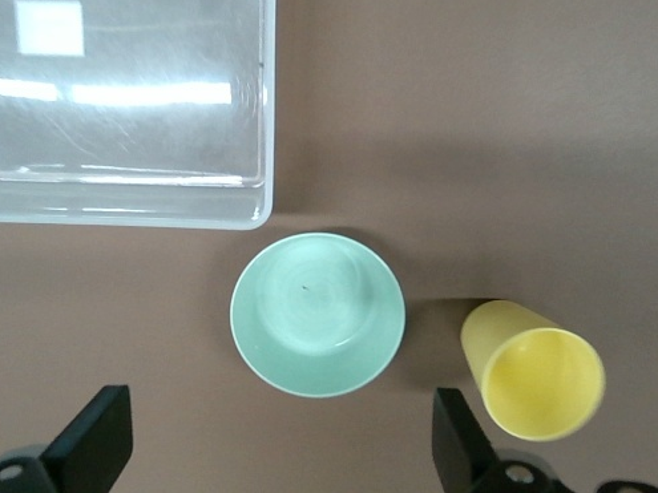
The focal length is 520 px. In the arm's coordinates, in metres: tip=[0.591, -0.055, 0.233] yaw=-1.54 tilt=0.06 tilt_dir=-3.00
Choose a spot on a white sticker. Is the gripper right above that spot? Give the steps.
White sticker: at (48, 24)
Going straight down, the gripper lands at: (298, 260)
Offset right in the image ≈ -0.170 m
Offset up in the image ≈ 0.172 m
Image right, in the arm's axes = (cos(yaw), sin(yaw)) = (cos(-1.54), sin(-1.54)) = (0.031, -1.000)
Image up, in the arm's axes = (-sin(yaw), cos(yaw)) = (1.000, 0.031)
Move = offset right × image right + offset up × image up = -0.170 × (0.031, -1.000) + 0.172 × (1.000, 0.031) = (0.167, 0.175) m
Goal = tip + move = (0.591, -0.055) + (0.167, 0.175) = (0.758, 0.120) m
Length of the move = √(0.167² + 0.175²) = 0.242 m
Lined up (within 0.02 m)? 0.242 ≥ 0.02, so no
